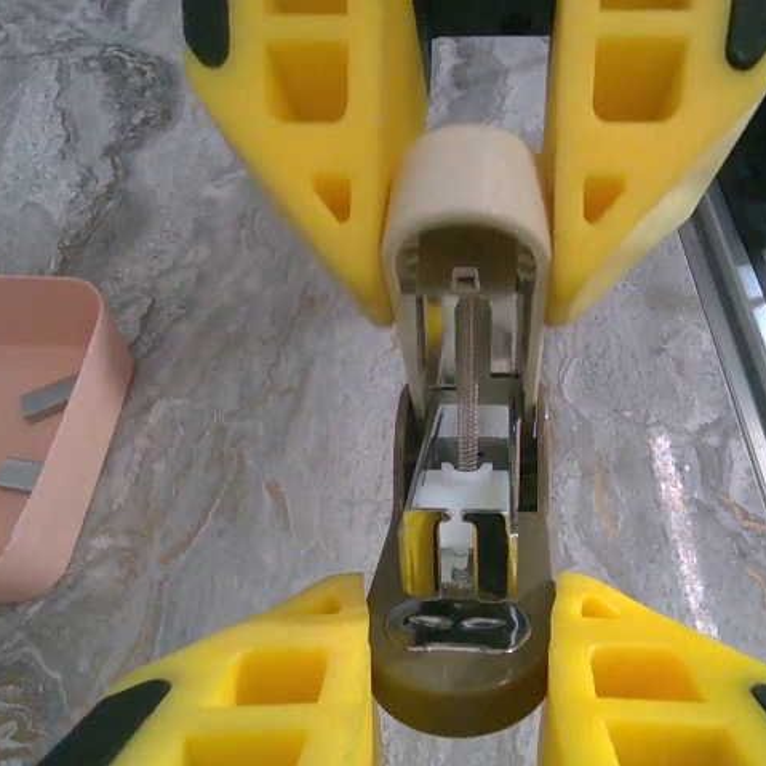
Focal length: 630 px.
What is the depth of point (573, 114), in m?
0.075
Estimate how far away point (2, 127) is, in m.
0.382
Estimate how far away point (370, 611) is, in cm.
8.0
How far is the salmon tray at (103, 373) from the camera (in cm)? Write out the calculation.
Physical size ≈ 13.1 cm
Edges: (31, 277), (31, 600)
Size in the image = 600 − 277 = 323 px
Distance from the camera = focal length × physical size ÷ size in the image = 630 × 13.1 ÷ 323 = 25.6 cm
